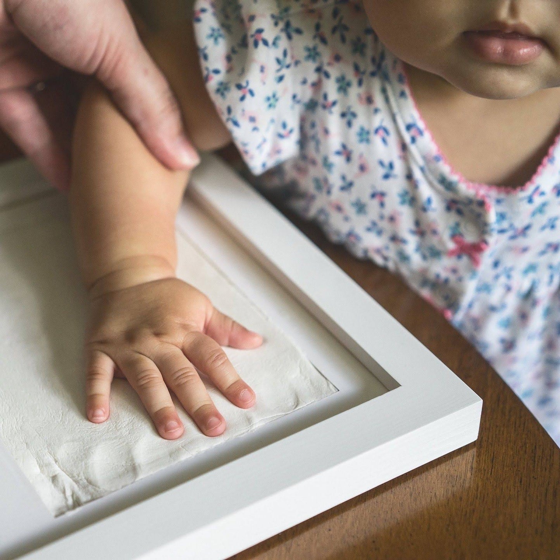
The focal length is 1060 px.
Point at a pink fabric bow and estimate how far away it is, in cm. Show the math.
Position in the image: (468, 249)
Edges: (451, 240), (483, 252)
Size in the image = √((483 - 451)² + (252 - 240)²) = 34 px
Real size ≈ 2.1 cm
Distance = focal length × real size / size in the image = 1060 × 2.1 / 34 = 65.5 cm
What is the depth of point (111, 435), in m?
0.502
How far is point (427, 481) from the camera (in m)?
0.501
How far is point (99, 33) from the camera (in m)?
0.591
